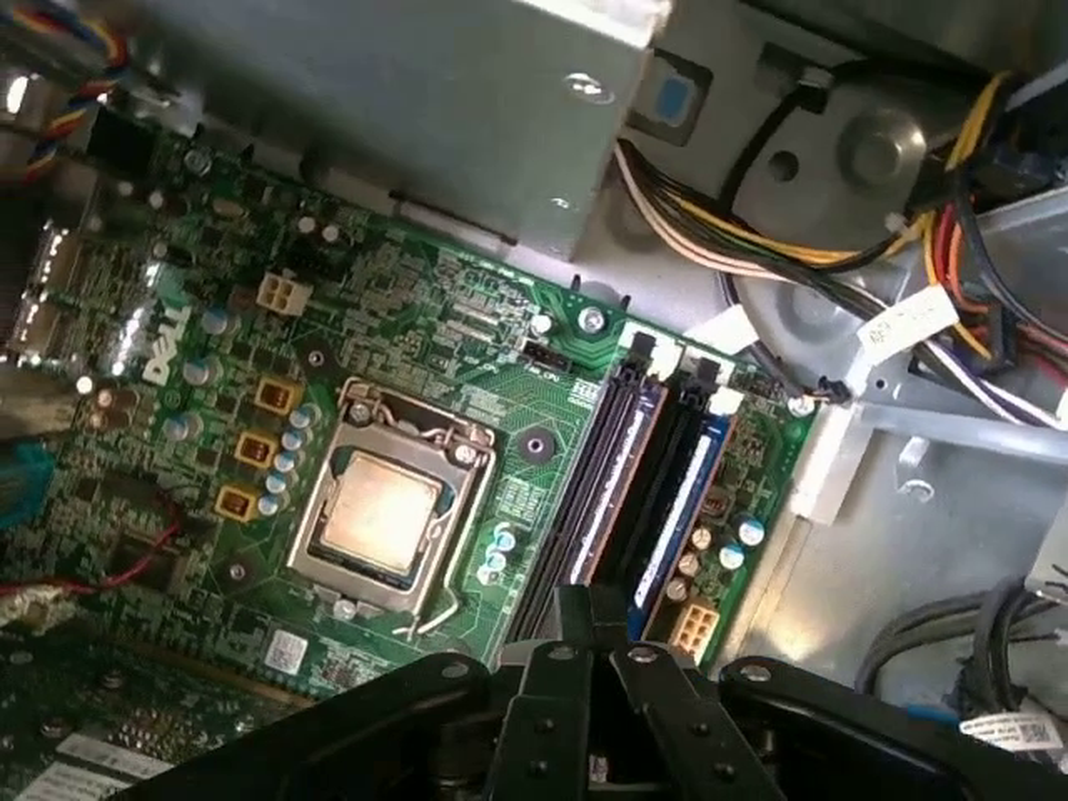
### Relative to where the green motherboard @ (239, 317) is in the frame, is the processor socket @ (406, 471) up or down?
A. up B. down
B

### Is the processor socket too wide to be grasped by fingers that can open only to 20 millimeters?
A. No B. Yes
B

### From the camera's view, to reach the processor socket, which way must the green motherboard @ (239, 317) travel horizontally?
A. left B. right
B

